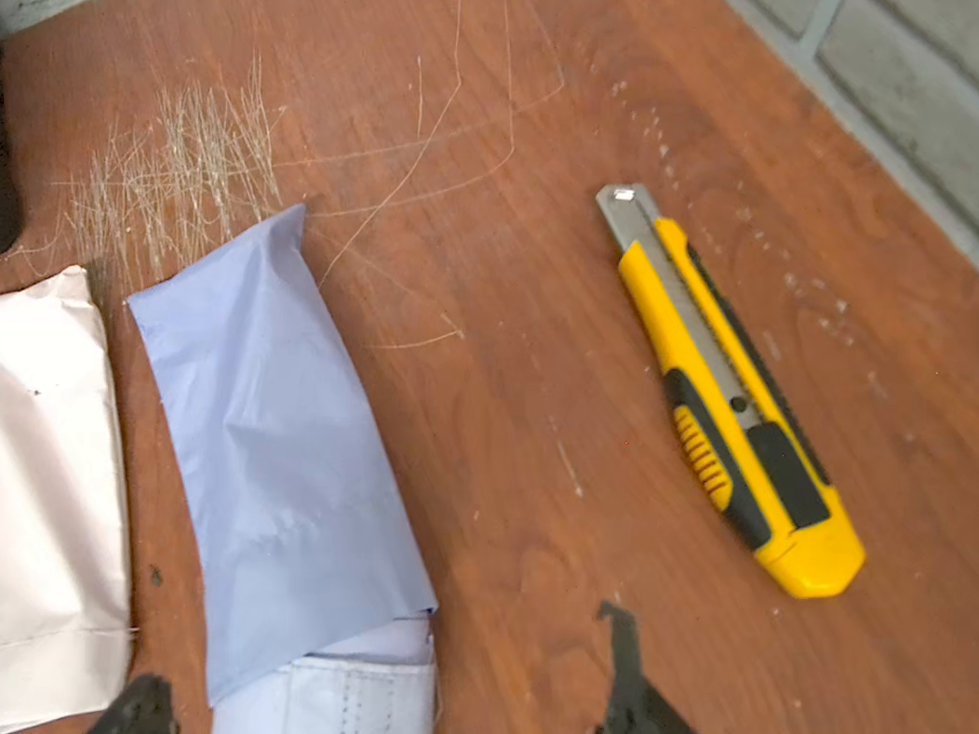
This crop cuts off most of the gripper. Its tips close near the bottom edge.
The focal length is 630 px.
For this frame, decide whether the end effector is aligned with the lavender sleeve at column 273, row 433 to within 20mm.
[1] Yes
[2] No
-> 2
Could you work out how far sideways the hand needs to shift to line up with the yellow utility knife at column 737, row 404?
[1] left 120mm
[2] right 120mm
-> 2
Along the approach vector, what's the offset from the TCP to the lavender sleeve at column 273, row 433?
[1] 124mm
[2] 230mm
[3] 67mm
[4] 425mm
-> 1
